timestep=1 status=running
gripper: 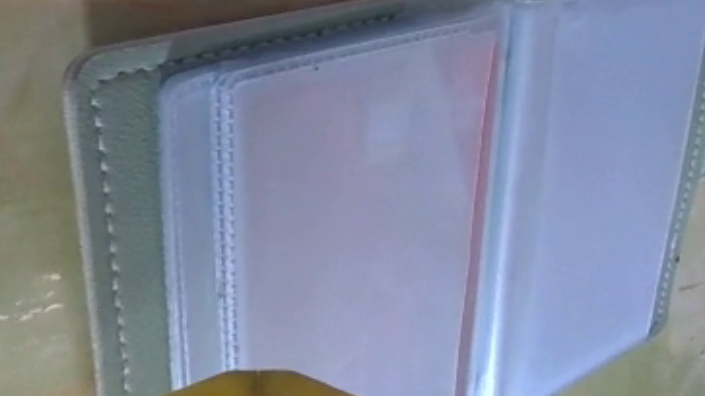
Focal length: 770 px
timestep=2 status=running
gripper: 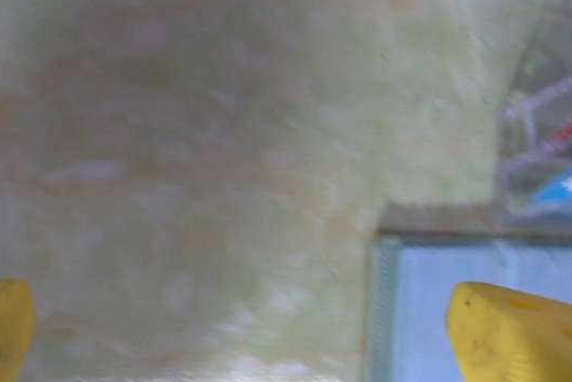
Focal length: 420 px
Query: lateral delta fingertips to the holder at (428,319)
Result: Maybe 9.0 centimeters to the right.
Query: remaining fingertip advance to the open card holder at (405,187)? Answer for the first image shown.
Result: 3.8 centimeters or so.
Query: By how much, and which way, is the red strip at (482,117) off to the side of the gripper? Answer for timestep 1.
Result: Close to 3.9 centimeters to the right.
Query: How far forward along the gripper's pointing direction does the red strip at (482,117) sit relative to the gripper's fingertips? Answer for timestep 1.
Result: About 5.0 centimeters along the axis.
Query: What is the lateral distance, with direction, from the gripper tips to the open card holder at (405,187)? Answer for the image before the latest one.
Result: About 2.4 centimeters to the right, I think.
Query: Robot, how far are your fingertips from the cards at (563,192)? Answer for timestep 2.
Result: It's 20.2 centimeters.
